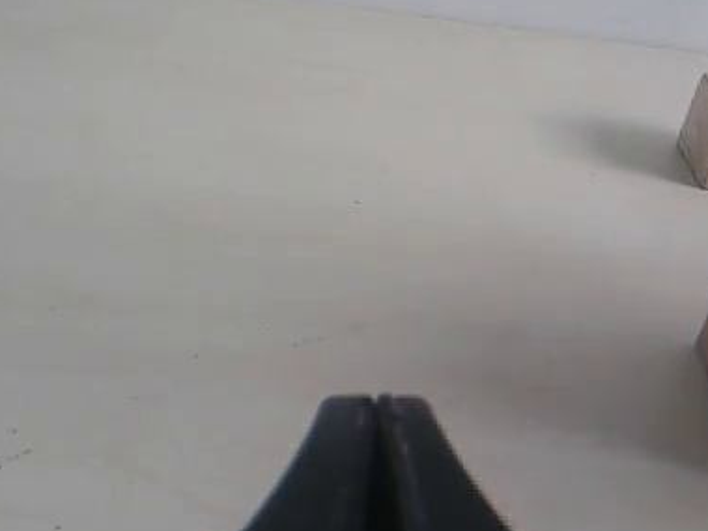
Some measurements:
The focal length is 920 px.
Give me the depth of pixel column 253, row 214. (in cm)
44.5 centimetres
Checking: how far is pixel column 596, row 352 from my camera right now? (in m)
0.386 metres
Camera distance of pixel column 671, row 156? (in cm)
53.5 centimetres
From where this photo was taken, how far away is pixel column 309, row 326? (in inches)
15.2 inches
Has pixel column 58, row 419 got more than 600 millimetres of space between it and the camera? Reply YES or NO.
NO
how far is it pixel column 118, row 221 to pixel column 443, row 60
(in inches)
10.8 inches
